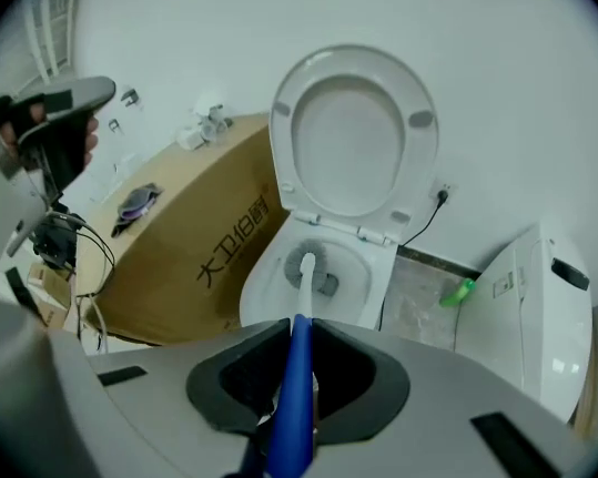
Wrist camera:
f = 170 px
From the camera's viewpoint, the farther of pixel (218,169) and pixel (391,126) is pixel (218,169).
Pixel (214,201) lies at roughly 0.401 m from the camera.
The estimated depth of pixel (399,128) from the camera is 0.226 m.
